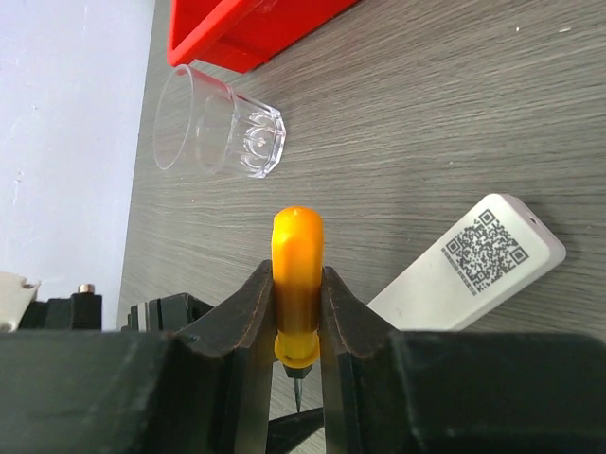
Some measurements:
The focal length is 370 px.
The photo places the spot at x=25, y=61 at a depth of 61.9 cm.
Comparing how far the spot at x=309, y=197 and the spot at x=42, y=365 are from the camera, the farther is the spot at x=309, y=197.
In this image, the depth of the spot at x=535, y=294 is roughly 16.3 cm.
A straight line from the spot at x=527, y=100 to the spot at x=369, y=266 would be 12.4 cm long.
The photo places the spot at x=527, y=100 at a depth of 17.3 cm.
Measured in 3D, the distance from the spot at x=5, y=168 to the spot at x=25, y=61 is 18.4 cm.
Of the spot at x=5, y=168 and the spot at x=369, y=266, the one with the larger depth is the spot at x=5, y=168.
The straight-line distance between the spot at x=42, y=365 and the spot at x=309, y=197 is 26.2 cm.
